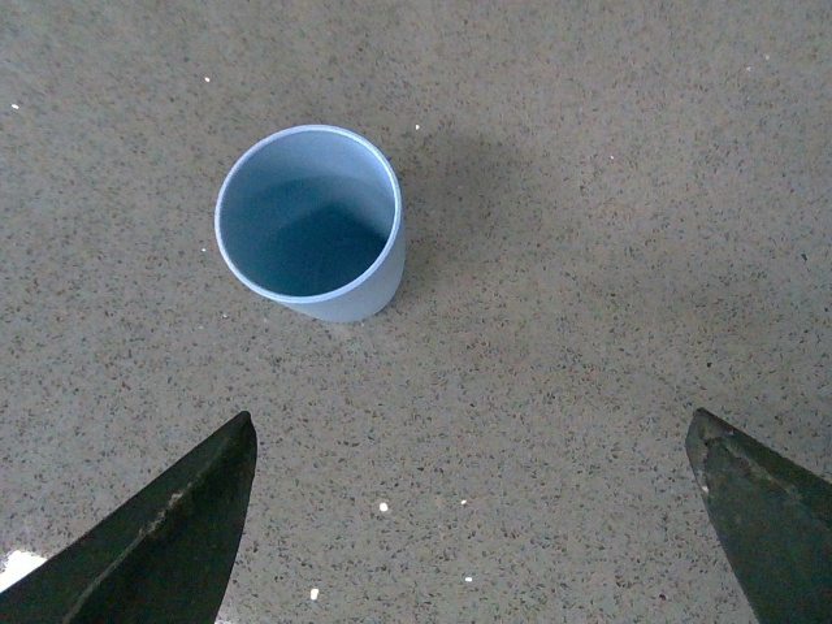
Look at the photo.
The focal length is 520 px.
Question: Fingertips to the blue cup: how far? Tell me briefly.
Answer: 199 millimetres in a straight line.

